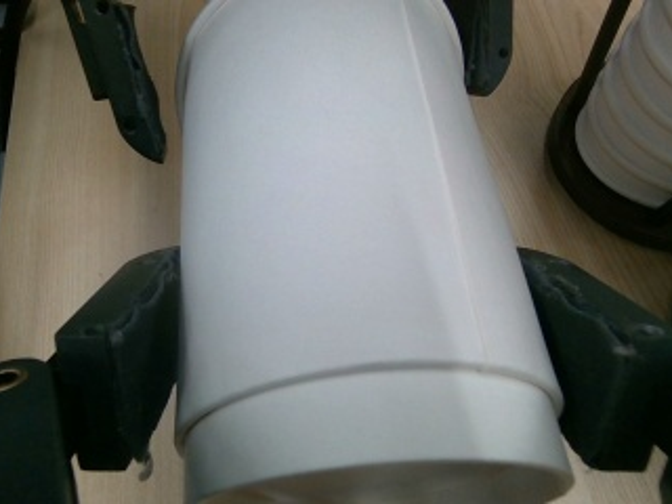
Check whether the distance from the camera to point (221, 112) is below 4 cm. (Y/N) N
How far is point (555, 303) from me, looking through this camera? I'd estimate 8 cm.
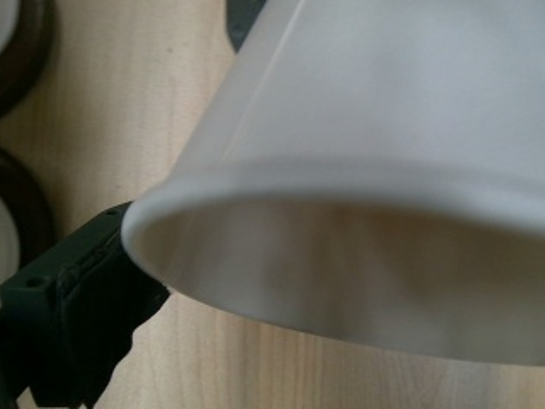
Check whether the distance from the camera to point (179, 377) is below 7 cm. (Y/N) N
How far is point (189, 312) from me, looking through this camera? I'd estimate 17 cm.
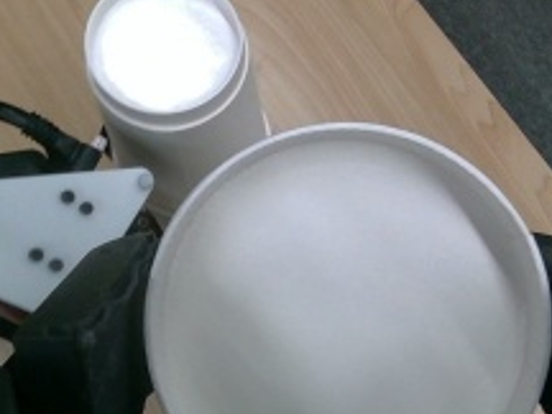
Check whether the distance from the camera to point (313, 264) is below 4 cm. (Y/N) N
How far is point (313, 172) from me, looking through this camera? I'd estimate 9 cm.
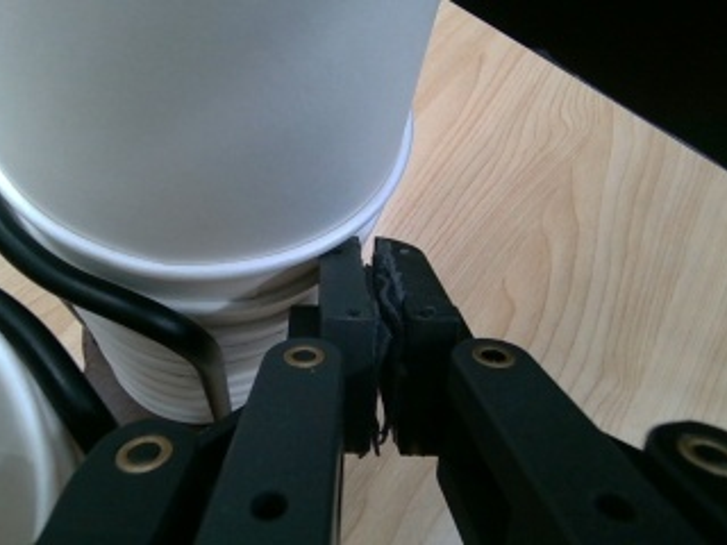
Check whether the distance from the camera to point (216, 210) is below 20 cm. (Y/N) Y
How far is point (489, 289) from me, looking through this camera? I'd estimate 27 cm.
